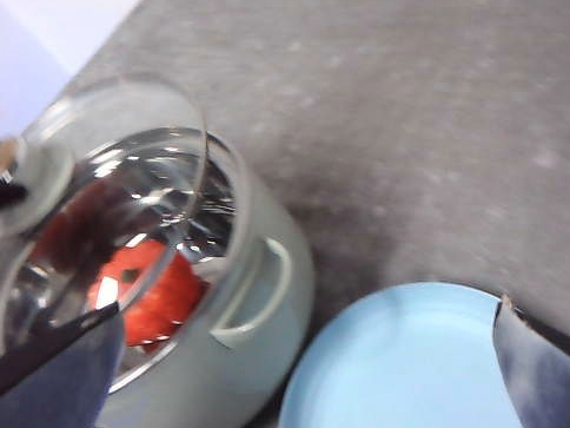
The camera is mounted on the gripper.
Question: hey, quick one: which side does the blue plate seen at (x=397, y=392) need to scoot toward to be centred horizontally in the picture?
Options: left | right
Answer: left

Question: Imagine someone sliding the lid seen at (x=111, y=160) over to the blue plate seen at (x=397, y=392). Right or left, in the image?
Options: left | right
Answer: right

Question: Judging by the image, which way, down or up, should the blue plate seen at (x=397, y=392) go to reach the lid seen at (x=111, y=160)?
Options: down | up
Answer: up

